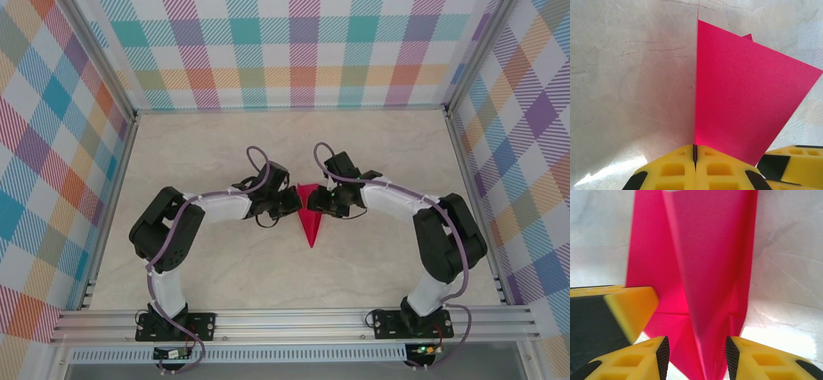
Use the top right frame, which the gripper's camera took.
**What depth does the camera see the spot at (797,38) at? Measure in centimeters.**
It's 23.7 centimeters away.

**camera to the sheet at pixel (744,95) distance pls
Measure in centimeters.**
It's 13.0 centimeters away.

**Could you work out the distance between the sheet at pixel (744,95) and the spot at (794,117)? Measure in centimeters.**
20.9 centimeters or so.

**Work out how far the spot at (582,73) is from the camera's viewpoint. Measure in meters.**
I'd estimate 0.078 meters.

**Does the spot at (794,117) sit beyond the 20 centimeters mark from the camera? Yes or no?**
Yes

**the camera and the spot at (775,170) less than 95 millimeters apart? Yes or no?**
No

